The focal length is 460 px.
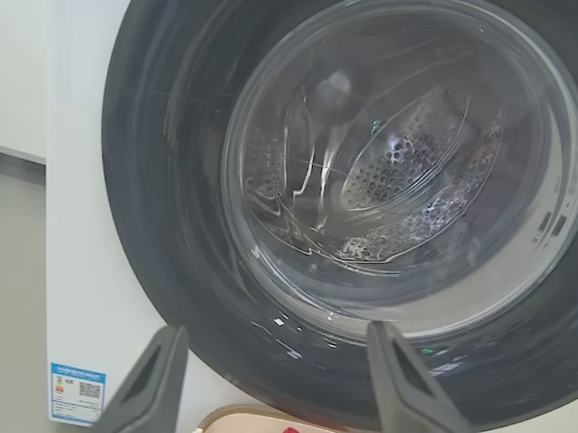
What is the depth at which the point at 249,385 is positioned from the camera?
1.397 feet

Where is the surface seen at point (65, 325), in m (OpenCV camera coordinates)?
(-0.226, 0.111, 0.453)

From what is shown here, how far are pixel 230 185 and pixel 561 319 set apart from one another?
294 millimetres

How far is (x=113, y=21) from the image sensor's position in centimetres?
33.3

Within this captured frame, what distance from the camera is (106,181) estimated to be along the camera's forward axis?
0.367m

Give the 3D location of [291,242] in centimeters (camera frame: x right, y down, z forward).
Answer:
(0.3, 2.7, 45.7)

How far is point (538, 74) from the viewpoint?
360 mm

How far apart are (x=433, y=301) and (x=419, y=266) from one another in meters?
0.036

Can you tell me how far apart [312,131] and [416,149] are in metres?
0.093

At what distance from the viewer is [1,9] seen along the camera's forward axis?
80.4 centimetres

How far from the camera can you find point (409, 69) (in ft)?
1.250

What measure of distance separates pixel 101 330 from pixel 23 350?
0.248 m

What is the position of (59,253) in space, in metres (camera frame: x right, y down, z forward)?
(-0.210, 0.034, 0.415)

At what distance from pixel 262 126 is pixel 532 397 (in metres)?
0.317

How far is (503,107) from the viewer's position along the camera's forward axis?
38.7 cm

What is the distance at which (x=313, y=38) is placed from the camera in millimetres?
355

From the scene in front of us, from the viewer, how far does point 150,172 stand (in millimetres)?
364
